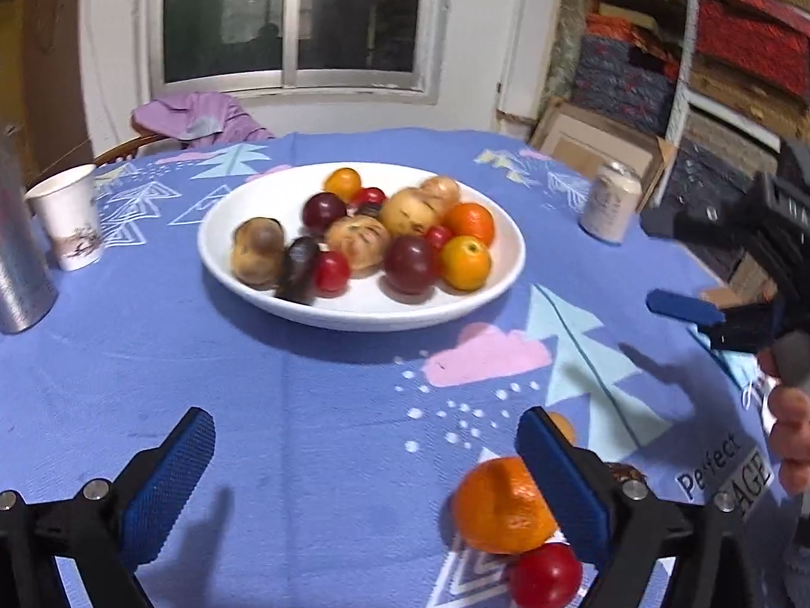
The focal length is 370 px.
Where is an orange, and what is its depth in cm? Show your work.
Pixel: (469, 219)
Endpoints: (447, 212), (494, 229)
Apparent size = √((494 - 447)² + (229 - 212)²) = 50 px
Real size ≈ 3.9 cm
Depth = focal length · real size / apparent size = 370 · 3.9 / 50 = 28.9 cm
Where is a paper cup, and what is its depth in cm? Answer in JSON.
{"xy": [63, 203], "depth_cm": 23.2}
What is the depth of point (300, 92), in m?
1.235
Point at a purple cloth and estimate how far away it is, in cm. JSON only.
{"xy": [194, 118], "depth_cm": 91.7}
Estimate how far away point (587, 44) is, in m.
1.135
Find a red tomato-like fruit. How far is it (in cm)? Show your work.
Pixel: (332, 274)
Endpoints: (332, 250), (332, 293)
Apparent size = 293 - 250 = 43 px
Real size ≈ 2.8 cm
Depth = focal length · real size / apparent size = 370 · 2.8 / 43 = 24.1 cm
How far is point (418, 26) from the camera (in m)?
1.207
